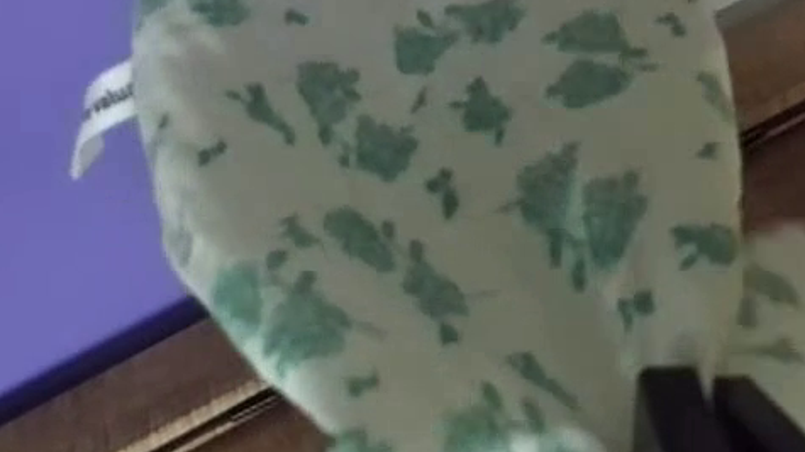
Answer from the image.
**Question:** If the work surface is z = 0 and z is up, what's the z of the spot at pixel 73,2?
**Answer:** 0 millimeters

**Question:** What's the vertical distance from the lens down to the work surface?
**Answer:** 374 millimeters

